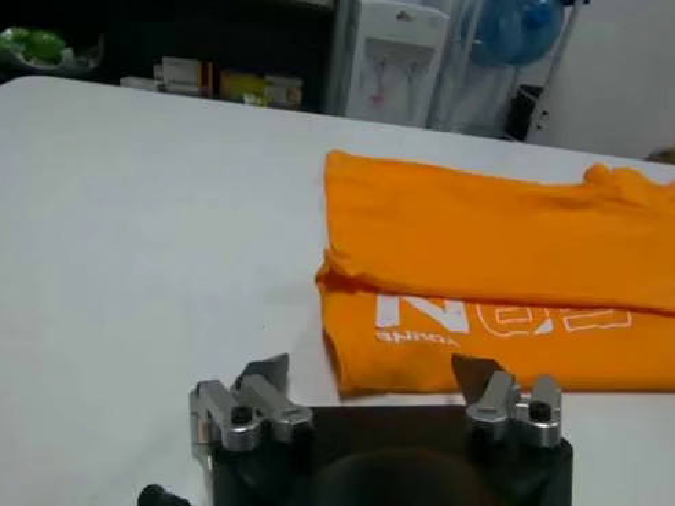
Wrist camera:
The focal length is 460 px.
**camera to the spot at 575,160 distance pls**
That's 621 millimeters.

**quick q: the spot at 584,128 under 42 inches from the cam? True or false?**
false

